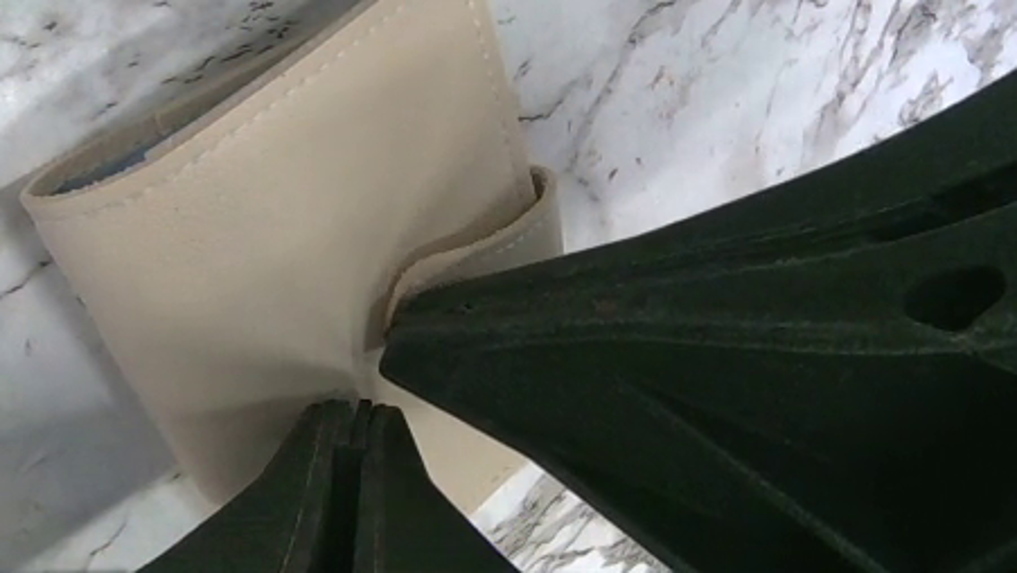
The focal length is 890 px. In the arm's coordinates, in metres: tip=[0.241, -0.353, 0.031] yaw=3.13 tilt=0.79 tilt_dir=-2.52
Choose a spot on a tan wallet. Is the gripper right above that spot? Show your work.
Tan wallet: pixel (240, 235)
Going straight down, the gripper lands at: (297, 385)
Gap right in the image ~ -0.019 m
Gap up in the image ~ 0.039 m
Image right, in the arm's axes = (cos(yaw), sin(yaw)) = (cos(3.13), sin(3.13)) = (-1.000, 0.012)
Image up, in the arm's axes = (-sin(yaw), cos(yaw)) = (-0.012, -1.000)
Move = gap right * image right + gap up * image up = -0.019 * (-1.000, 0.012) + 0.039 * (-0.012, -1.000) = (0.019, -0.039) m
New position = tip + move = (0.241, -0.353) + (0.019, -0.039) = (0.260, -0.392) m
Length of the move = sqrt(0.019**2 + (-0.039)**2) = 0.043 m
Lined up (within 0.02 m)? 0.043 >= 0.02, so no
